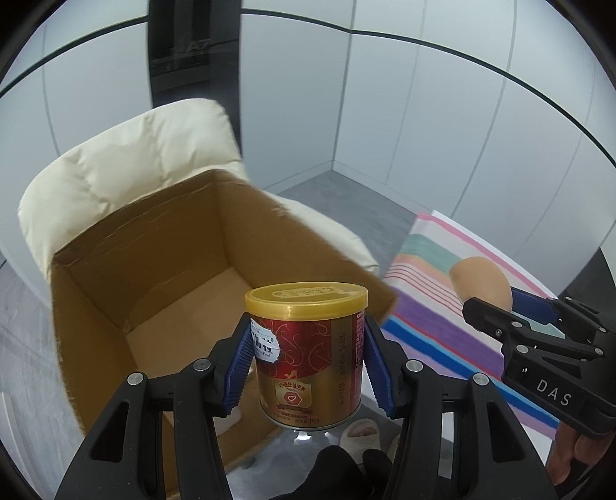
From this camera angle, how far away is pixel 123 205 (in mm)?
364

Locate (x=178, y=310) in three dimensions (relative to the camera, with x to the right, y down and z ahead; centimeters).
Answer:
(-23.2, 9.2, 37.9)

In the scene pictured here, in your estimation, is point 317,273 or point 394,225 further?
point 394,225

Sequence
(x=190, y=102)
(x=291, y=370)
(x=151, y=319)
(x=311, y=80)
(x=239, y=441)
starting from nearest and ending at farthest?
(x=291, y=370) < (x=239, y=441) < (x=151, y=319) < (x=190, y=102) < (x=311, y=80)

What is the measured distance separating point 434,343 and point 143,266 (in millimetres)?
487

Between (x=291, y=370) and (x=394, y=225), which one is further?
(x=394, y=225)

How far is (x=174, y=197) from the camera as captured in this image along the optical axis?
0.284 m

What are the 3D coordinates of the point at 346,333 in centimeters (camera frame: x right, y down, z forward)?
(1.6, 2.9, 8.9)

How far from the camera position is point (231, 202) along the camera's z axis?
0.318 m

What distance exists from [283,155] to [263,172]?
0.152 metres

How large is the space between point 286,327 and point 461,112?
1.311 m

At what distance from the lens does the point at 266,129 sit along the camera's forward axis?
1016mm

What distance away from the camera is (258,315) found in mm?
91

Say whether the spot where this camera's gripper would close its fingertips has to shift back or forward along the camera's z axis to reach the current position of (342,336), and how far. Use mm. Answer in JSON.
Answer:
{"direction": "back", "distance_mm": 43}

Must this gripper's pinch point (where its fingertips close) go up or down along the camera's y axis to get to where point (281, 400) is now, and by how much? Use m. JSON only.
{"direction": "down", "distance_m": 0.026}

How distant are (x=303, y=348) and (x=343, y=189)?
1.491 meters

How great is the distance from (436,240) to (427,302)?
19.6 centimetres

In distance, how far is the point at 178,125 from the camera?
38.2 centimetres

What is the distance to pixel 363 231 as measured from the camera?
121.5 centimetres

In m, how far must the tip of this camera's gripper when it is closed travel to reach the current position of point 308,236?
0.122

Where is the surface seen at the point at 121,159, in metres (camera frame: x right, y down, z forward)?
(-0.363, -0.195, 0.325)

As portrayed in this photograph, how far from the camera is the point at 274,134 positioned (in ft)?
3.517

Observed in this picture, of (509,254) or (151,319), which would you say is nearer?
(151,319)

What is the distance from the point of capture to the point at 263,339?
9.1cm

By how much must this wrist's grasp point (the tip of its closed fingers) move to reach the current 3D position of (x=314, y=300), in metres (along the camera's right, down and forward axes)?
(0.003, -0.019, -0.040)

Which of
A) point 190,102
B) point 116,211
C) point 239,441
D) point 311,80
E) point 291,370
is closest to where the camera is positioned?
point 291,370

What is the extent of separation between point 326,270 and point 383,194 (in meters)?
1.381
